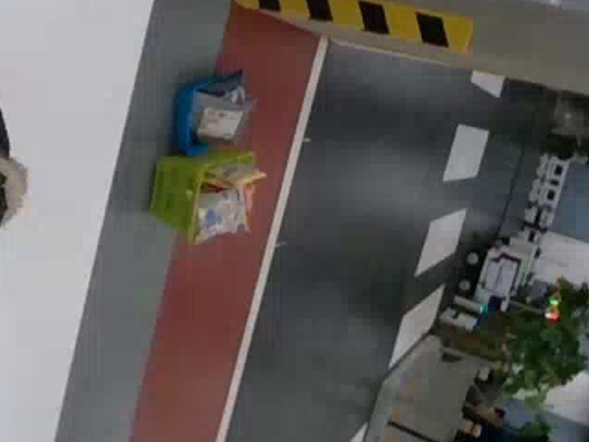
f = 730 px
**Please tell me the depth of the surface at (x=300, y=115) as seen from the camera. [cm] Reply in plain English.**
Relative to the camera, the surface at (x=300, y=115) sits at a depth of 324 cm.

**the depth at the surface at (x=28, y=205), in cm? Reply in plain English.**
The image puts the surface at (x=28, y=205) at a depth of 63 cm.

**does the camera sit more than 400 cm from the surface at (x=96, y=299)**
No

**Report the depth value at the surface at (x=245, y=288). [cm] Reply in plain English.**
The distance between the camera and the surface at (x=245, y=288) comes out to 328 cm.

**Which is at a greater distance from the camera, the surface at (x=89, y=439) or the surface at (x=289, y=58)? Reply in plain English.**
Of the pair the surface at (x=89, y=439) and the surface at (x=289, y=58), the one farther out is the surface at (x=289, y=58).

